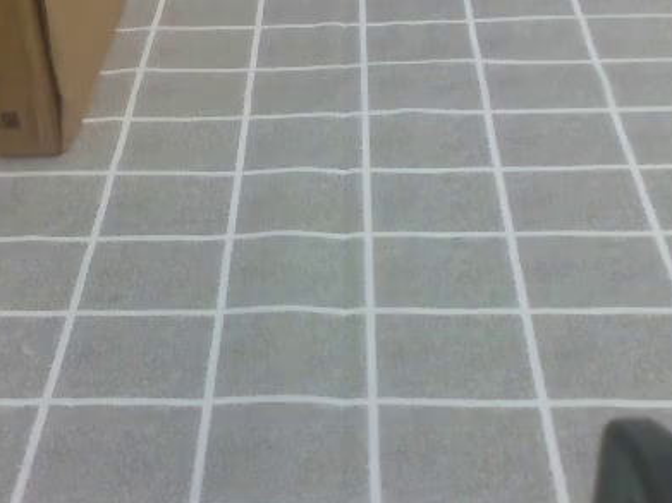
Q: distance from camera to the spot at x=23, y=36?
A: ~0.367 m
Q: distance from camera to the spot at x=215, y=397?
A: ~0.300 m
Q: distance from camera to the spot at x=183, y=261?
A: ~0.350 m
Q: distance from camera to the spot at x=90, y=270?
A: ~0.347 m
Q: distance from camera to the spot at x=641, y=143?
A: ~0.402 m
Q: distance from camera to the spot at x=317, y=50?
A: ~0.464 m
